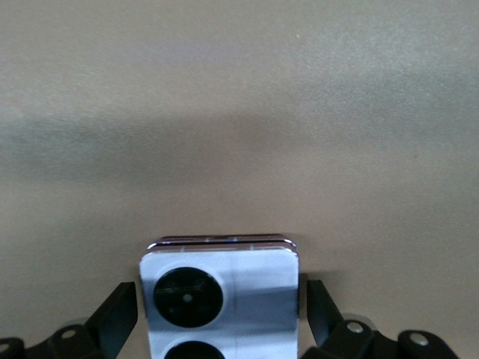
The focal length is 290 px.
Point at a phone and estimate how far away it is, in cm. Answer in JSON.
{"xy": [218, 295], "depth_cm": 13.1}
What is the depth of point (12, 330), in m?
0.157
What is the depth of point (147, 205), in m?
0.140
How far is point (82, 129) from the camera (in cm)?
13.2
